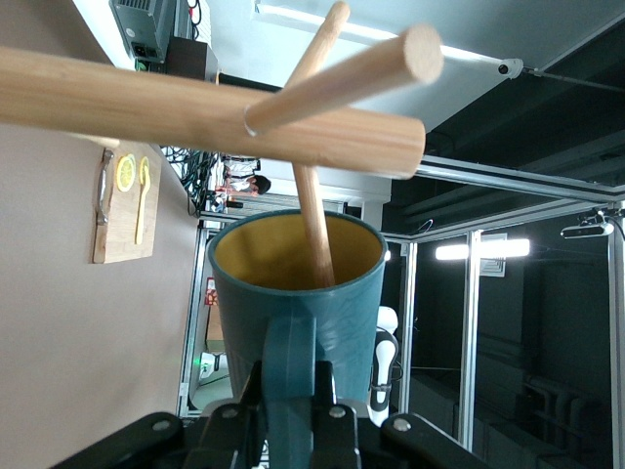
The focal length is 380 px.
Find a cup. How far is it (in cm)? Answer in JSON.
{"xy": [287, 322], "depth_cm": 13.4}
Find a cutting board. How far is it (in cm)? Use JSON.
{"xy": [113, 246], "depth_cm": 63.2}
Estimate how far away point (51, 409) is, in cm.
49.5
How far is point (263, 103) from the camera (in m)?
0.121
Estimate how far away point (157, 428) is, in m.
0.106
